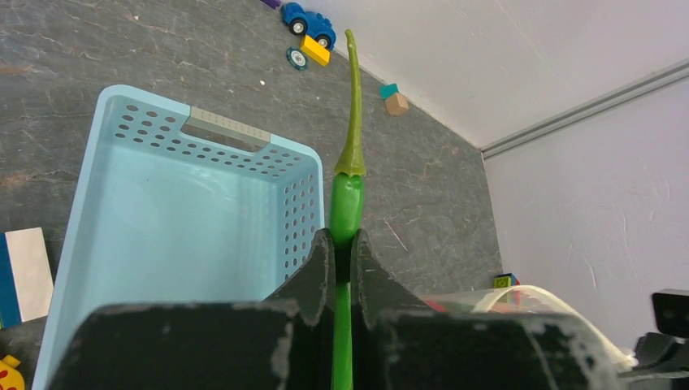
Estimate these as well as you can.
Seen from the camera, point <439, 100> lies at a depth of 78.5 cm.
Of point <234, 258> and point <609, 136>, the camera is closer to point <234, 258>.
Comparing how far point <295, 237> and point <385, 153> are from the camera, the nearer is point <295, 237>.
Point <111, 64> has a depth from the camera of 35.4 cm.
